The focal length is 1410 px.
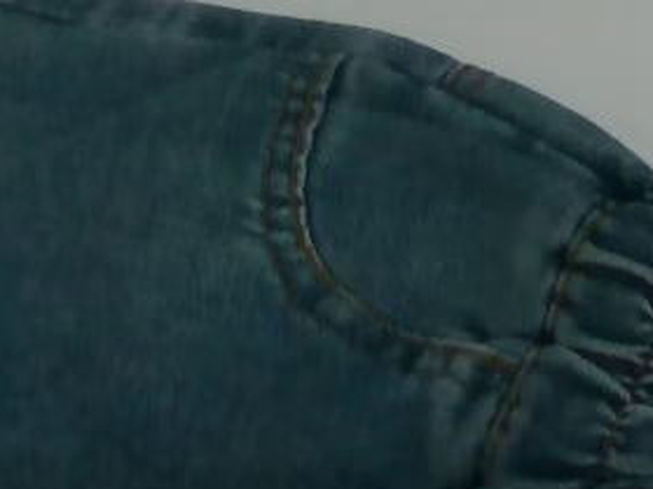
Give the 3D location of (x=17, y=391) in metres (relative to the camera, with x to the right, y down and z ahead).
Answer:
(-0.069, 0.033, 0.337)

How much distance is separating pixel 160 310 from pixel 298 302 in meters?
0.033

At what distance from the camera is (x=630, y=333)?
0.949ft

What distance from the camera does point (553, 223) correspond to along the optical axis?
0.311 m

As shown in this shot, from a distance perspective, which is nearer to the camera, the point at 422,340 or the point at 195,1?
the point at 422,340

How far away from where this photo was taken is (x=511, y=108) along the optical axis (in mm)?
332

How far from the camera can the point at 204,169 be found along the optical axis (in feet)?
1.159

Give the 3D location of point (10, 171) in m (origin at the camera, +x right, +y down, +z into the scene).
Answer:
(-0.079, -0.019, 0.370)

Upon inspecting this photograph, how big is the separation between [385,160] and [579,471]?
0.095 metres

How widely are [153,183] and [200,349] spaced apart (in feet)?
0.161

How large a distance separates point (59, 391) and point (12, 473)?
20mm

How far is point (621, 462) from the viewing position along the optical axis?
27.5cm

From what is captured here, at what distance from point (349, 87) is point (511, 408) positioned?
0.324 feet

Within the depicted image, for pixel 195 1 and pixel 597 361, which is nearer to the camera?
pixel 597 361

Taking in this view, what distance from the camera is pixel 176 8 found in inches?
15.16

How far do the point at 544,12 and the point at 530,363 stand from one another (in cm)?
11.1

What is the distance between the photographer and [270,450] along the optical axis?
31.2 cm

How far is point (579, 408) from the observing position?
286 mm

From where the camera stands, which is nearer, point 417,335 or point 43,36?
point 417,335

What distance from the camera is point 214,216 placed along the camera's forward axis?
346mm

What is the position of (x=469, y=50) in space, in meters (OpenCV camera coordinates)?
(0.037, -0.050, 0.365)
